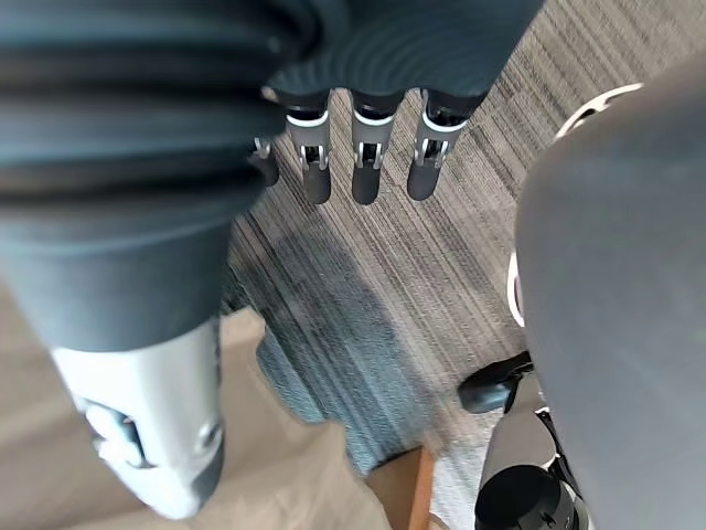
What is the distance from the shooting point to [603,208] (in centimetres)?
12.1

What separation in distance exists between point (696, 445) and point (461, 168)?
64.1cm

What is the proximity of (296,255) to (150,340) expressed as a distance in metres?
0.76

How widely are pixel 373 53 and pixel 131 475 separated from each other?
114 millimetres

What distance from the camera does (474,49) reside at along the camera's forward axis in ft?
0.23

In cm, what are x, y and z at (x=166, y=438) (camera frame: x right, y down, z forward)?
(-4.2, 3.8, 7.9)

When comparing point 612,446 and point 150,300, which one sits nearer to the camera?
point 150,300

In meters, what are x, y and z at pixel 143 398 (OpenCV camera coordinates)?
(-0.043, 0.026, 0.072)

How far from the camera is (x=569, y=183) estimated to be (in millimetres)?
131

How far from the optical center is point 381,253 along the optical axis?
753mm

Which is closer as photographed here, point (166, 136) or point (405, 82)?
point (166, 136)

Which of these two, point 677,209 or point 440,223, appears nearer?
point 677,209

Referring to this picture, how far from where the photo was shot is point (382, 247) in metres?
0.75

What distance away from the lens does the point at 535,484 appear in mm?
326

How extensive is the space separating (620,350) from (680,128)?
75 millimetres

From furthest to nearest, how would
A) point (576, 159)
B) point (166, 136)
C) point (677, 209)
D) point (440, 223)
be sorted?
point (440, 223)
point (576, 159)
point (677, 209)
point (166, 136)

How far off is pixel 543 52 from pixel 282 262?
0.67 m

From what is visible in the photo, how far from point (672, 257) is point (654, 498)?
8.6 cm

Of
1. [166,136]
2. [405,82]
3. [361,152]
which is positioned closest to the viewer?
[166,136]

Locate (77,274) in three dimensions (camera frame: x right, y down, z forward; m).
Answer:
(-0.044, -0.001, 0.054)

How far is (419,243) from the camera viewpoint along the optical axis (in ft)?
2.37

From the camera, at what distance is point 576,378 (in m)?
0.14

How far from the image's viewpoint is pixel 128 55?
4.3 centimetres
